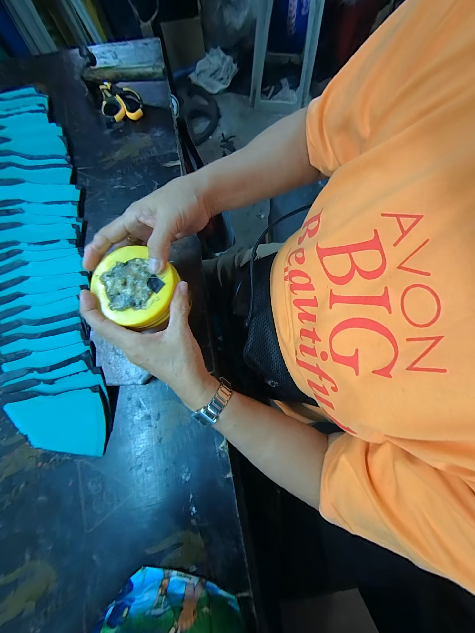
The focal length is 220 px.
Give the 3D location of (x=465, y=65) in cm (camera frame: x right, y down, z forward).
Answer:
(13.5, -14.9, 12.8)

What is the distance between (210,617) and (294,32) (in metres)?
2.116

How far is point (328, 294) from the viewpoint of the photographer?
22.0 centimetres

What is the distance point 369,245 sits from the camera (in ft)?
0.592

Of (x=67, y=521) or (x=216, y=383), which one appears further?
(x=67, y=521)

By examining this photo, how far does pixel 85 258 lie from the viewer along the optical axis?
0.235m

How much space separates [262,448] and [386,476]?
0.116 m

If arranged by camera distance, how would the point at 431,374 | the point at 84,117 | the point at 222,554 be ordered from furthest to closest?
the point at 84,117
the point at 222,554
the point at 431,374

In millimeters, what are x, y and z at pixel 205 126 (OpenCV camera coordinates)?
(-185, -1107, 1261)

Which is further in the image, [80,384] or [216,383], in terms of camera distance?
[80,384]

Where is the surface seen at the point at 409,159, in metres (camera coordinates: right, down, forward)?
(0.122, -0.111, 0.153)

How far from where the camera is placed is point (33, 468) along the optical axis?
30.4 cm

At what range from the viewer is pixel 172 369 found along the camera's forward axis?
0.755ft

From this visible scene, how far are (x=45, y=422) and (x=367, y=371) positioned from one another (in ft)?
1.347

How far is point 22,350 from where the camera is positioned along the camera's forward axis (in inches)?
12.76

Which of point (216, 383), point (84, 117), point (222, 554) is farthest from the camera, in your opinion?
point (84, 117)

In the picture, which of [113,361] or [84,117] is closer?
[113,361]

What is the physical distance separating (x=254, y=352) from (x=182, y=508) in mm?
231

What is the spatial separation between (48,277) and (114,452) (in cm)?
28.8

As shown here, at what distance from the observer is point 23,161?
0.394m

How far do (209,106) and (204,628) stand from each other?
1.896 meters

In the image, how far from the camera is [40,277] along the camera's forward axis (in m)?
0.346

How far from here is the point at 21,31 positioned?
3.980ft
